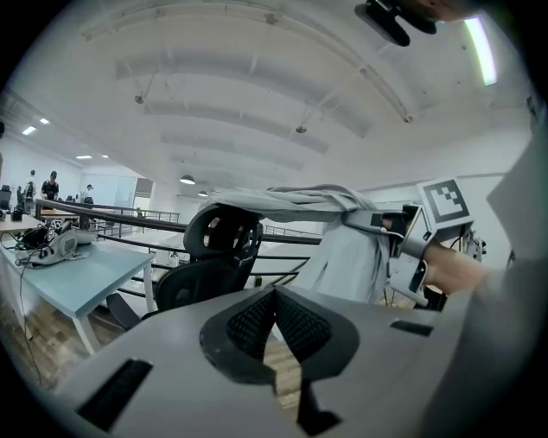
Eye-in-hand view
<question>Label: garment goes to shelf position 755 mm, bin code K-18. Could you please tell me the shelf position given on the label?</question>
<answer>The shelf position on the label is 755 mm.</answer>
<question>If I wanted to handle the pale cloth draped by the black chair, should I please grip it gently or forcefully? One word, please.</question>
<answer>Gently</answer>
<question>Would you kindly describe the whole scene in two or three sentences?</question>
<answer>This is a wide fisheye view of a bright indoor space with a white ceiling, railings and a wooden floor. A black chair with pale cloth draped by it stands near the centre, and a light-coloured table holding equipment and cables is on the left. A hand with a device bearing a black-and-white square marker is on the right, and a few people are visible in the far left background.</answer>
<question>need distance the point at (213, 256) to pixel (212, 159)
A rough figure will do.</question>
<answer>5.8 m</answer>
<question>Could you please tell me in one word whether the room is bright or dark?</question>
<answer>Bright</answer>
